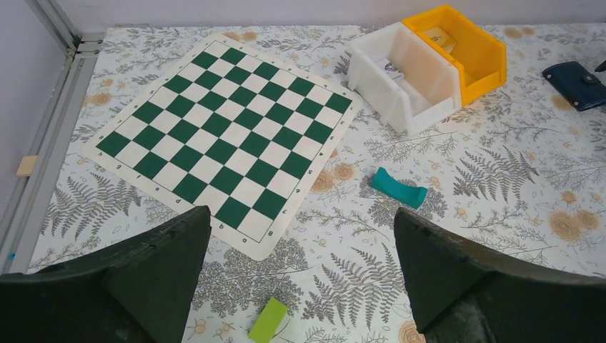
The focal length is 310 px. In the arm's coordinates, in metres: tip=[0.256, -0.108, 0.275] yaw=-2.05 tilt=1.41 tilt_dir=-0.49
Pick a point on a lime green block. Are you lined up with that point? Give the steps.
Lime green block: pixel (266, 325)
Where the gripper would land if it went straight down: (287, 300)
Error right in the picture ~ -0.024 m
Error up in the picture ~ -0.030 m
Picture right, in the arm's axes = (cos(yaw), sin(yaw)) = (cos(-2.05), sin(-2.05)) = (-0.461, -0.887)
Picture up, in the arm's axes = (-sin(yaw), cos(yaw)) = (0.887, -0.461)
Move = error right * picture right + error up * picture up = -0.024 * (-0.461, -0.887) + (-0.030) * (0.887, -0.461) = (-0.016, 0.035) m
New position = tip + move = (0.256, -0.108) + (-0.016, 0.035) = (0.240, -0.073) m
Length of the move = sqrt((-0.016)**2 + 0.035**2) = 0.038 m
Lined up (within 0.02 m)? 0.038 >= 0.02, so no
